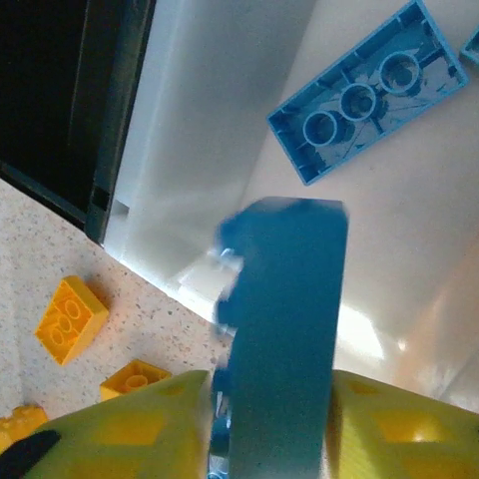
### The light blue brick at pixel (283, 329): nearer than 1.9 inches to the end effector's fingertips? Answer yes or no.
yes

